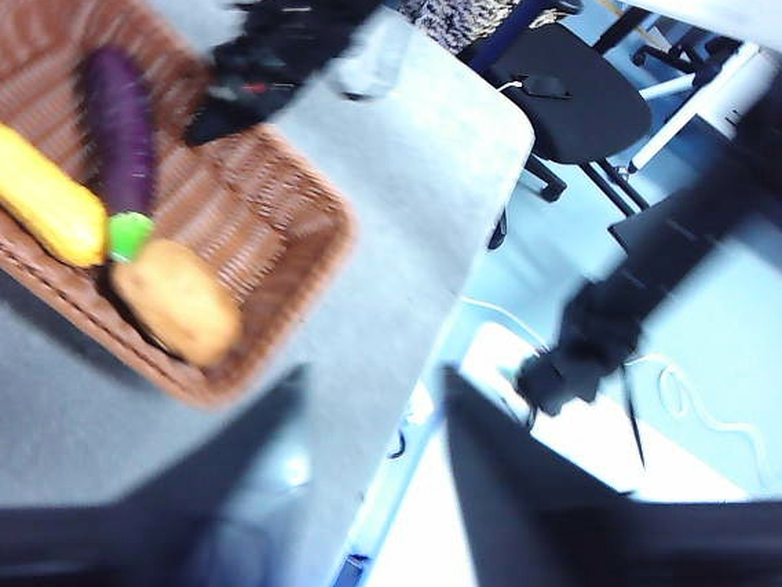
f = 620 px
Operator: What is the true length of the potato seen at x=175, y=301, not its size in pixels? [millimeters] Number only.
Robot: 101
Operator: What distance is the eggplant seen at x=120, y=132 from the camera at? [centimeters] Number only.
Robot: 47.7
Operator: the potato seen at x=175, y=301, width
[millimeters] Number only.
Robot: 66
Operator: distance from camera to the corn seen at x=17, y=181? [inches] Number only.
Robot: 16.9
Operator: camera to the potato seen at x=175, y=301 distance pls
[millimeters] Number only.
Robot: 455
